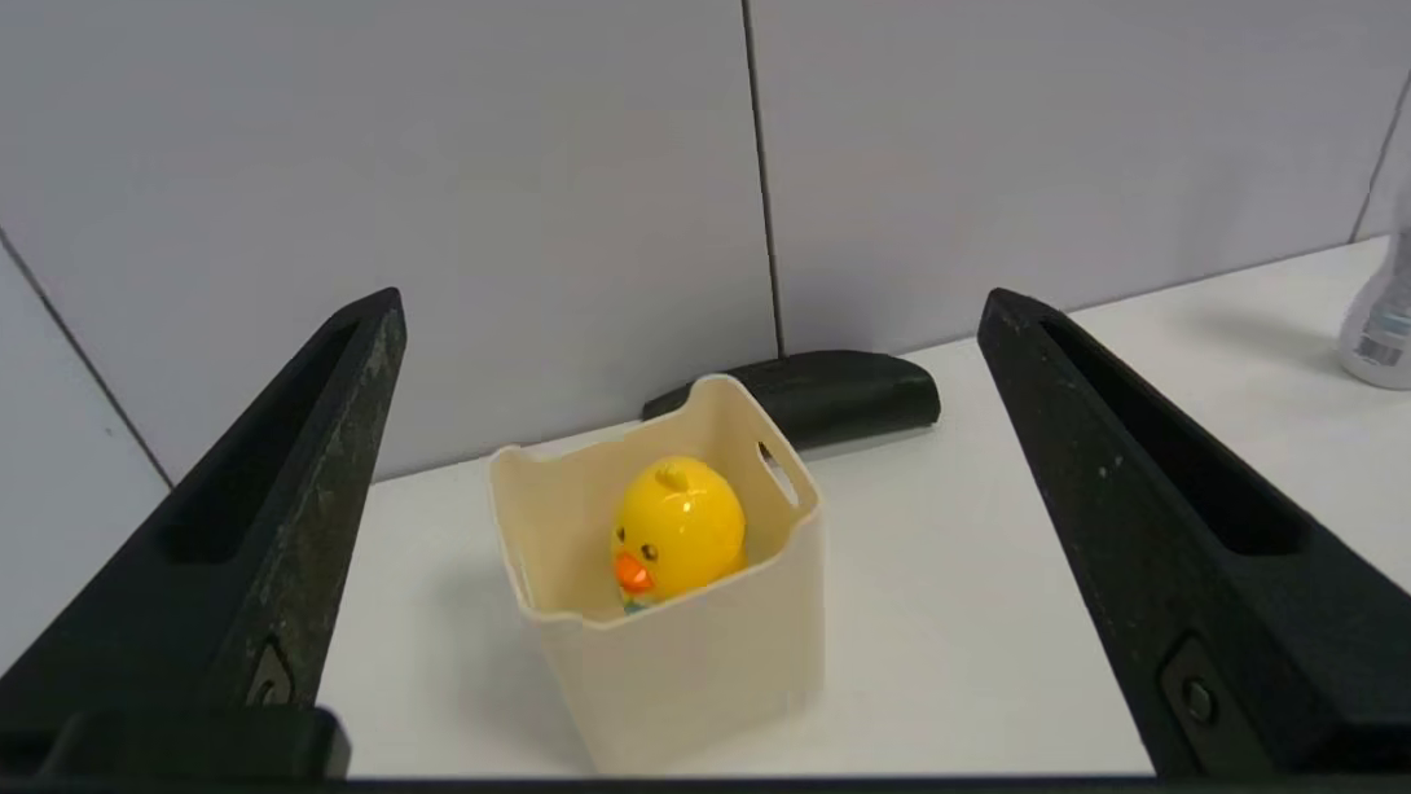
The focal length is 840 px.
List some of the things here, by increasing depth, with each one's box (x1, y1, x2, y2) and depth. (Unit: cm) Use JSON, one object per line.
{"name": "white plastic bin", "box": [489, 376, 823, 773], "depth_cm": 31.5}
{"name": "yellow rubber duck", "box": [611, 457, 746, 611], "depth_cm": 33.3}

